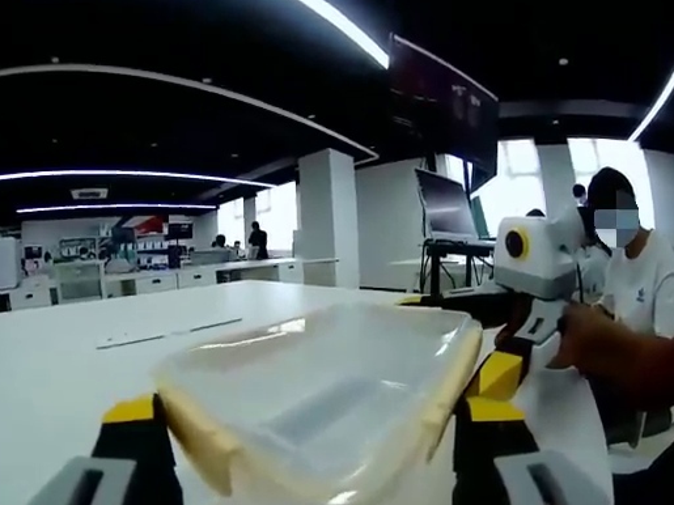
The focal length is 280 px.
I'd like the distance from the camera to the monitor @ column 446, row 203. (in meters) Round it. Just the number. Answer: 0.90
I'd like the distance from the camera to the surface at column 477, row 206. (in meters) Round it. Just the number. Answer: 1.44
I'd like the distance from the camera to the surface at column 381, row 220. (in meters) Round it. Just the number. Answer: 5.18
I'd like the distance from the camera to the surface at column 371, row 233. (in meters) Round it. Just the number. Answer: 5.31
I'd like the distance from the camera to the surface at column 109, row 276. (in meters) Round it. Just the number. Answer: 1.76
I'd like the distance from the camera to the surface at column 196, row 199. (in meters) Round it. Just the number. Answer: 5.56
